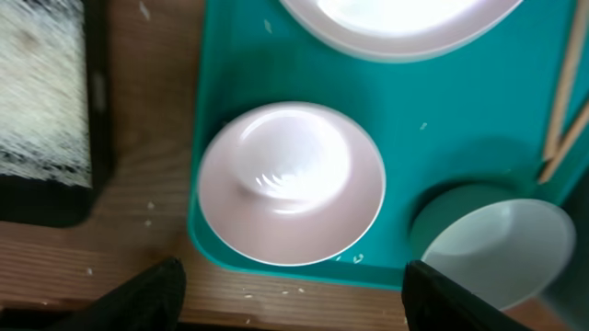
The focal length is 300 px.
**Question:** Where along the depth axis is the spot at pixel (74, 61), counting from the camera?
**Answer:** Approximately 19.3 centimetres.

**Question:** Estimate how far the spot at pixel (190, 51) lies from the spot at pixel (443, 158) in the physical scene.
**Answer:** The distance is about 20.8 centimetres.

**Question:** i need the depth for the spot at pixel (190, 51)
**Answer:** 20.0 centimetres from the camera.

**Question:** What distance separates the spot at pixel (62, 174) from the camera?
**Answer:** 22.9 centimetres or so.

